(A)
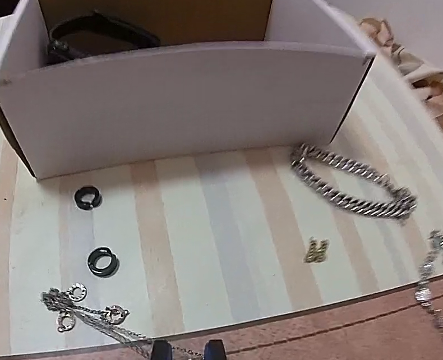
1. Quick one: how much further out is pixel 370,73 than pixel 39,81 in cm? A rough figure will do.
Approximately 16 cm.
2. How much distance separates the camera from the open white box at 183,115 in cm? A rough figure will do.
Approximately 17 cm.
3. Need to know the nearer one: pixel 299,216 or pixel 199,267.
Pixel 199,267.
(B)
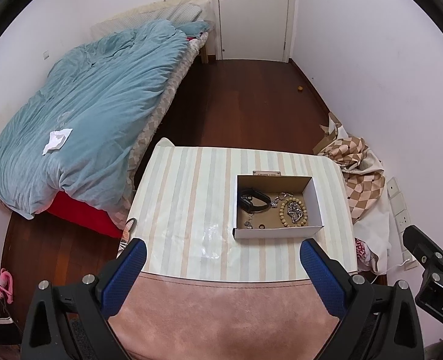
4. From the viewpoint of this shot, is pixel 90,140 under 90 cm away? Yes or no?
Yes.
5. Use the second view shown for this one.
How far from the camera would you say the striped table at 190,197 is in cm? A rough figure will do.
Approximately 45 cm.
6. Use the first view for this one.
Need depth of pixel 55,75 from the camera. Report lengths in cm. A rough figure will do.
Approximately 12 cm.
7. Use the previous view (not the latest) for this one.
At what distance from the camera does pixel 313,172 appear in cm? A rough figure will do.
Approximately 20 cm.
